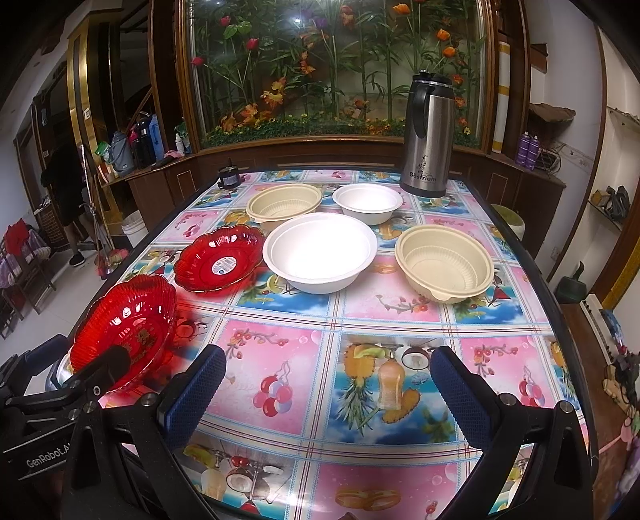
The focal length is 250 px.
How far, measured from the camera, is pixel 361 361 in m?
0.252

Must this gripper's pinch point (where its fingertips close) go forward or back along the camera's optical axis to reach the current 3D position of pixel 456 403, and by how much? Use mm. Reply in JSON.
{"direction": "back", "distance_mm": 53}

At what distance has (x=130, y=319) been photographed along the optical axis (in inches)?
11.32

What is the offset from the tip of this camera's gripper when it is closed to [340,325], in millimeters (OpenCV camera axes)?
(15, 23, 160)

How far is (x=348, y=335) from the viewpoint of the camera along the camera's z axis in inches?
10.99

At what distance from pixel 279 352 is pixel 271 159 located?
1339 mm

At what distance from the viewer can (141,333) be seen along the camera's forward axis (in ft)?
0.904

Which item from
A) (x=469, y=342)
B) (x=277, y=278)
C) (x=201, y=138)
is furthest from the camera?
(x=201, y=138)

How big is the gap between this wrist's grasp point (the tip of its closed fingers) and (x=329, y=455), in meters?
0.130

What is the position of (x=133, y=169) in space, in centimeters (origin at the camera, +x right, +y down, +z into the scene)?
(-145.3, -80.0, 129.0)

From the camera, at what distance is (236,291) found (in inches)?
13.31

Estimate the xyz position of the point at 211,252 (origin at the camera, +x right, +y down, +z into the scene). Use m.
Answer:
(-0.201, -0.040, 0.396)

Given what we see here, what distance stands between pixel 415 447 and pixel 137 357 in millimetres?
345

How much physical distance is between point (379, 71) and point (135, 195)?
181.5 cm

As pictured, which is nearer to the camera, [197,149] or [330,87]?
[330,87]

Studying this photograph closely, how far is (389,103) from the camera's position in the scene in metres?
1.105

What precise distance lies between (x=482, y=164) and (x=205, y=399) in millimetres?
1598

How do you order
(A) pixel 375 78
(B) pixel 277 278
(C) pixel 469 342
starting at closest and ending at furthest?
(C) pixel 469 342
(B) pixel 277 278
(A) pixel 375 78

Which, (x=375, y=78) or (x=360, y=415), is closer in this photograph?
(x=360, y=415)

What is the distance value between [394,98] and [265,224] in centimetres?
122.3

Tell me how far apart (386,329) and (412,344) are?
0.122 feet

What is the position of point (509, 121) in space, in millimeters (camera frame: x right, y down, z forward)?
(1146, -968, 990)

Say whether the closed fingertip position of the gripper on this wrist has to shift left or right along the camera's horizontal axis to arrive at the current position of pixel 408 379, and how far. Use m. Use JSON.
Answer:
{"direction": "right", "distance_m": 0.084}

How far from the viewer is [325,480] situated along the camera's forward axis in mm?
156

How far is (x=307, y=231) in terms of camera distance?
14.68 inches

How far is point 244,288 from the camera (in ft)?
1.127

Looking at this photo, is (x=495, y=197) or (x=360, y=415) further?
(x=495, y=197)
